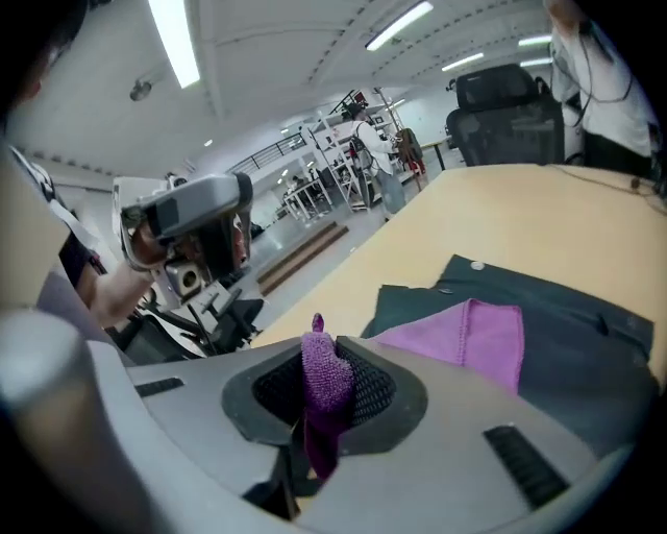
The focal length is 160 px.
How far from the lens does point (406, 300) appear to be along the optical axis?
6.82 inches

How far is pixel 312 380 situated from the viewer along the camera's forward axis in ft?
0.242

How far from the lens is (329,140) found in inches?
103.16

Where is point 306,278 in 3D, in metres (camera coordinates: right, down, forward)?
(-0.326, 0.236, 2.226)

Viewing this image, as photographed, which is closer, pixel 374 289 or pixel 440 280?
pixel 440 280

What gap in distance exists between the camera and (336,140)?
2340 mm

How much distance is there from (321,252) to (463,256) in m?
2.414

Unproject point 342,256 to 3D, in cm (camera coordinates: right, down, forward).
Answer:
(17.8, -9.1, 221.1)

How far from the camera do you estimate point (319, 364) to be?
7.8 cm

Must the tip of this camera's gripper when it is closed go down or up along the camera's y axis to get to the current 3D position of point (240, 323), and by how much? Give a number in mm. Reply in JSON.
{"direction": "down", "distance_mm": 378}

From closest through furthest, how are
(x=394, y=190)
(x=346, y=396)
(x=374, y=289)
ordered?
(x=346, y=396), (x=374, y=289), (x=394, y=190)

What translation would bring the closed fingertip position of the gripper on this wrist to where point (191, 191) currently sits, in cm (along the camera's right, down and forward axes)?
(-8.4, -10.0, -2.8)

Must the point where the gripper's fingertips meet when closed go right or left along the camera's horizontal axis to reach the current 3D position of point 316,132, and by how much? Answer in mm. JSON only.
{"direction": "left", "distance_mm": 251}

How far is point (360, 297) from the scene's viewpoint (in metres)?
0.282

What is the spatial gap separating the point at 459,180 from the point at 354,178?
2560 mm

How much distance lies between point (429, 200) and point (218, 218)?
21.39 inches

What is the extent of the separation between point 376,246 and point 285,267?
2.483 m

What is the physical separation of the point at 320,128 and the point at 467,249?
11.085 ft

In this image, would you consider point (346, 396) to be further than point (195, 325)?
No

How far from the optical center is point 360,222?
2749 millimetres

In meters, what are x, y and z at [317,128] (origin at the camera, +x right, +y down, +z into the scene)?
(-0.233, -2.533, 2.455)

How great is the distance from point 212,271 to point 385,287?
21.3 cm

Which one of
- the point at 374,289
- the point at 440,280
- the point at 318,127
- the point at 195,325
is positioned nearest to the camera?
the point at 440,280

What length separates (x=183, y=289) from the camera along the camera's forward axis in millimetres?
121

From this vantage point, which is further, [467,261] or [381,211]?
[381,211]

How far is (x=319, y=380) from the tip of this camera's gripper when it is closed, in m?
0.035

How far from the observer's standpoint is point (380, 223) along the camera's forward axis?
2366mm
